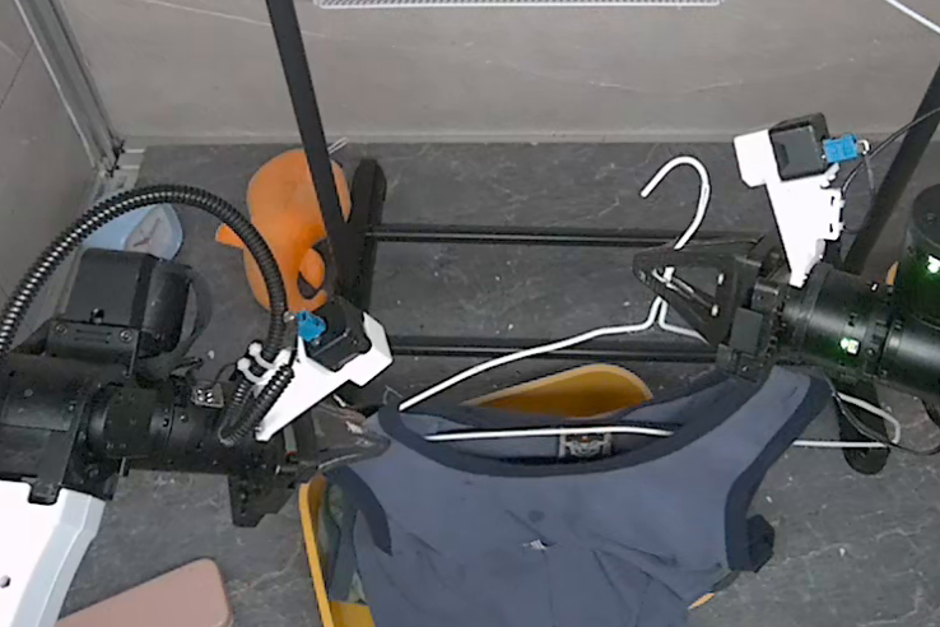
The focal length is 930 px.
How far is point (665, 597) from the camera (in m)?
0.737
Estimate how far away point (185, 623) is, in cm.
83.3
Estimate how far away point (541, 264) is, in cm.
111.0
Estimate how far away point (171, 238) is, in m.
1.107
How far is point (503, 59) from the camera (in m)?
1.177
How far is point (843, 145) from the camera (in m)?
0.512
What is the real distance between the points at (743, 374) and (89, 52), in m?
0.963
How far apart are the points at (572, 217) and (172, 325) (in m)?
0.678
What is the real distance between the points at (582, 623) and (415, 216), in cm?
56.9
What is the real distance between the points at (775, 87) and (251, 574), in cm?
84.0
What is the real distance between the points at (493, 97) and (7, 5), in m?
0.578
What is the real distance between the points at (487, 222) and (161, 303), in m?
0.646
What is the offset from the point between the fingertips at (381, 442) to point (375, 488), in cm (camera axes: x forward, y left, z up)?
2.2, 0.7, -3.8
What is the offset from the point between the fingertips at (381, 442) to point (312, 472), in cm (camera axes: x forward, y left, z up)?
-8.8, 3.0, 0.3
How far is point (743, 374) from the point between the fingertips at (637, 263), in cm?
10.5
